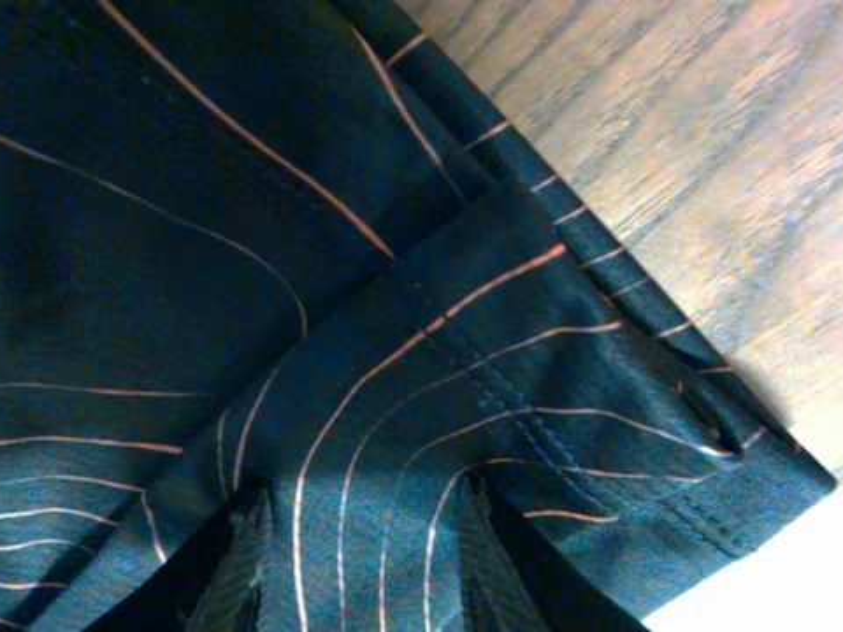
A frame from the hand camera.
Q: Which side would I find the patterned cloth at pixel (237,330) on relative to my fingers, left or right?
A: left
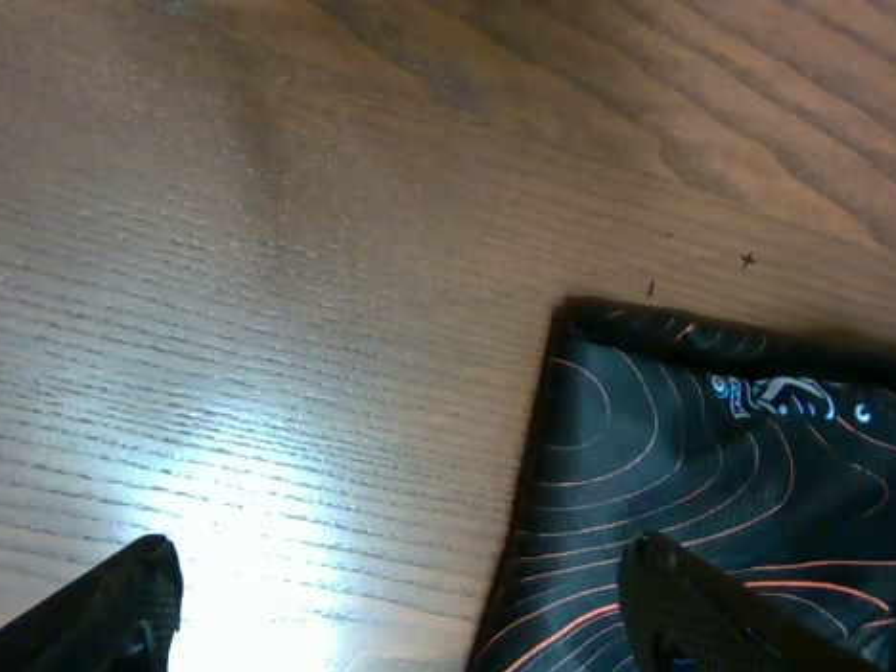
Q: Which side would I find the patterned cloth at pixel (805,456) on relative to my fingers, left or right?
A: right
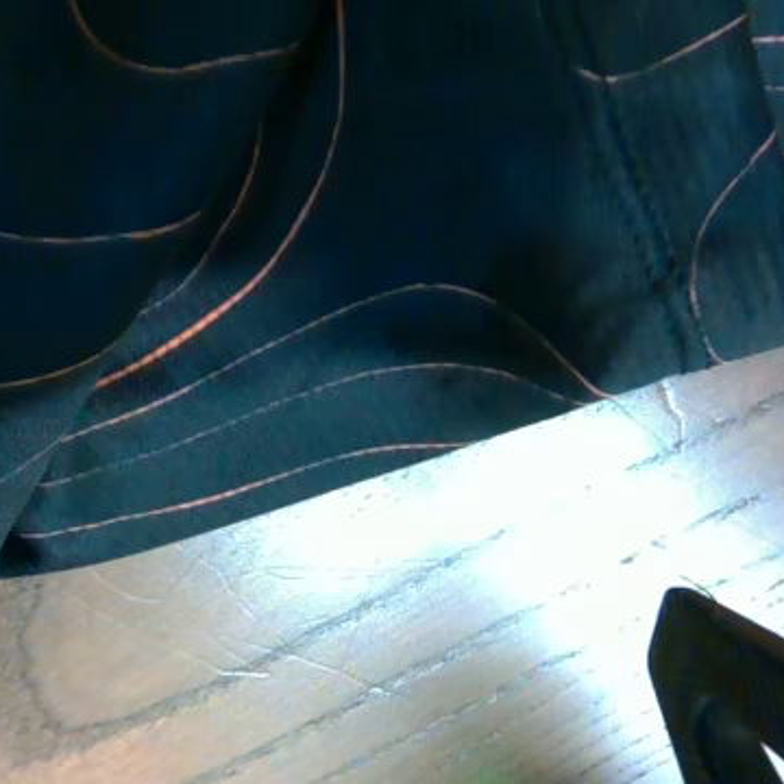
Q: Which side would I find the patterned cloth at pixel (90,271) on relative to my fingers, left or right?
A: left
